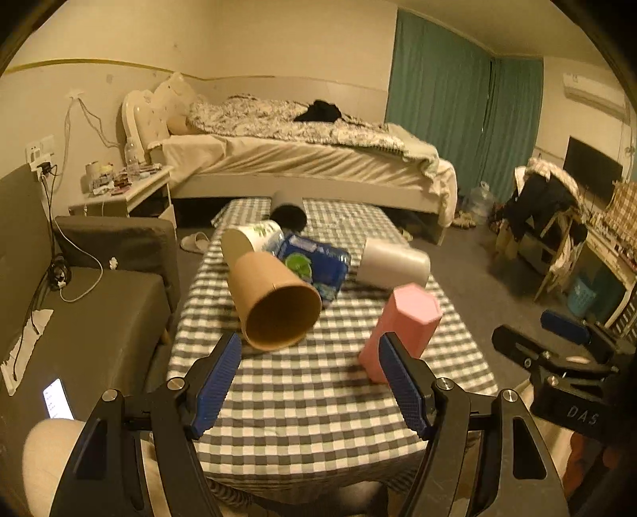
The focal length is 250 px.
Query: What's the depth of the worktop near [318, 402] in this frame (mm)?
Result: 211 mm
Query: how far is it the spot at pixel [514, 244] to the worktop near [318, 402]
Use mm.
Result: 1925 mm
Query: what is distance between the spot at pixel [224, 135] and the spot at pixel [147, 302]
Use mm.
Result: 1079 mm
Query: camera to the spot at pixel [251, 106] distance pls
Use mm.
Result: 1534 mm
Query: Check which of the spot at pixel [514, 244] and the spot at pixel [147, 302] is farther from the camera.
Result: the spot at pixel [514, 244]
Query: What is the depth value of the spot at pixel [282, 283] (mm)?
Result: 219 mm
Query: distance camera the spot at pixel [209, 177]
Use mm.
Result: 1189 mm
